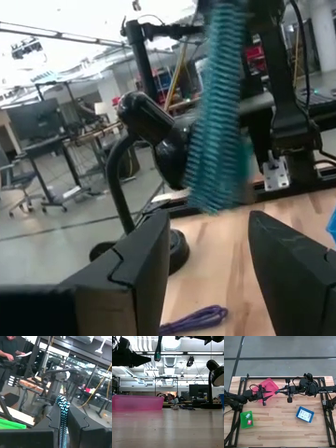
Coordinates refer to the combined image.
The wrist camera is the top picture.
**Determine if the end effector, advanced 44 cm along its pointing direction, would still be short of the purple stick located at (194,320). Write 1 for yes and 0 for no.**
0

